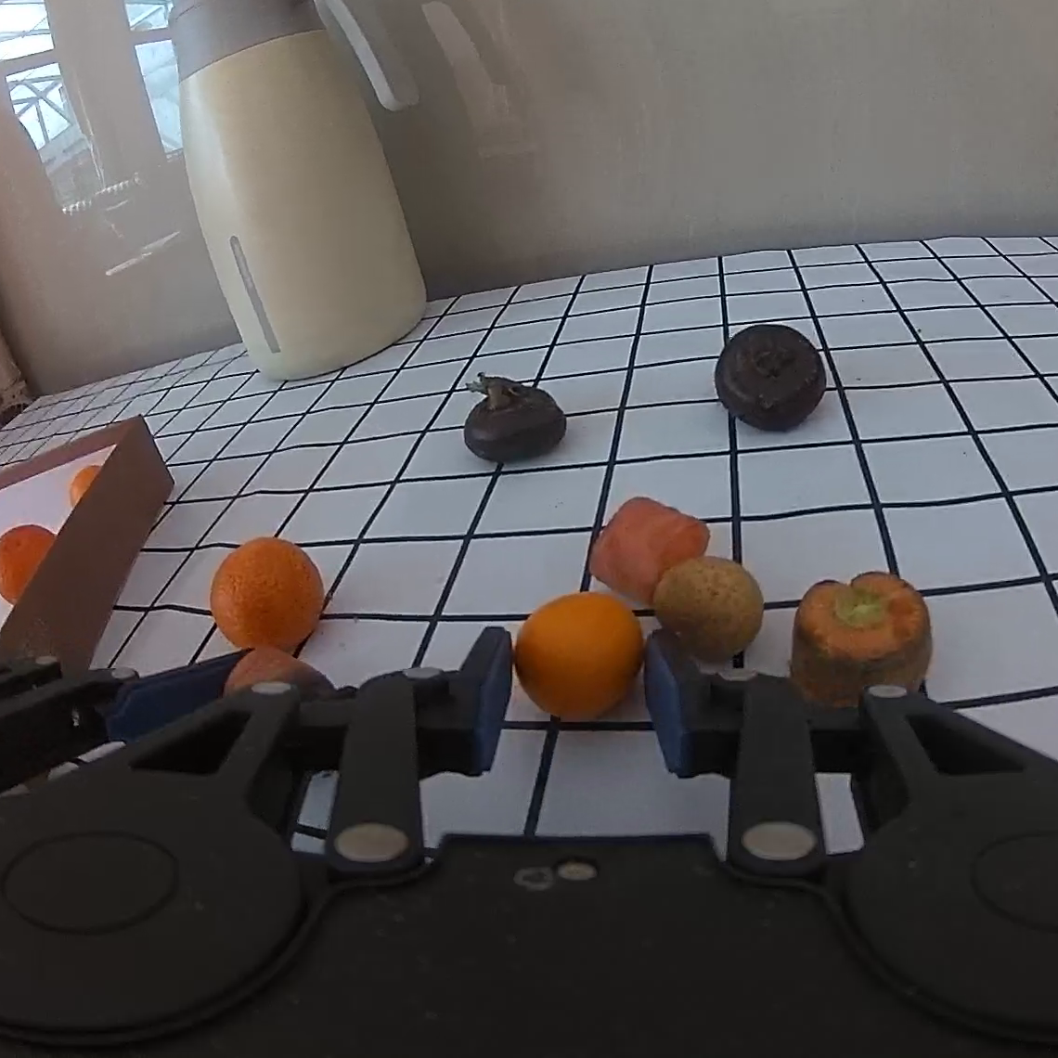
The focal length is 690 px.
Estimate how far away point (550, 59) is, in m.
0.413
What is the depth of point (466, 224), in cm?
49.2
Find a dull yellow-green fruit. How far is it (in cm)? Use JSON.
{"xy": [707, 606], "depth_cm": 16.7}
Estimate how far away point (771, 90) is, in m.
0.400
